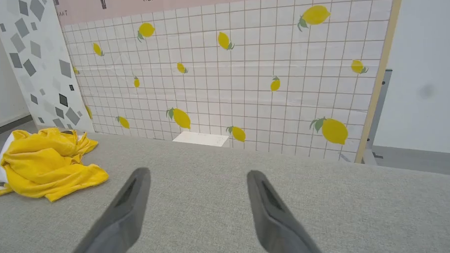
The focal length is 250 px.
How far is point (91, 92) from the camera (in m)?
1.210
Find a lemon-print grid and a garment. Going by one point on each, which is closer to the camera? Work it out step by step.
Lemon-print grid: pixel (225, 97), depth ~ 92.5 cm
Garment: pixel (47, 172), depth ~ 36.8 cm
Depths: 36.8 < 92.5
Closer: garment
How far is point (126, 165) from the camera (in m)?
0.425
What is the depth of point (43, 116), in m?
1.488
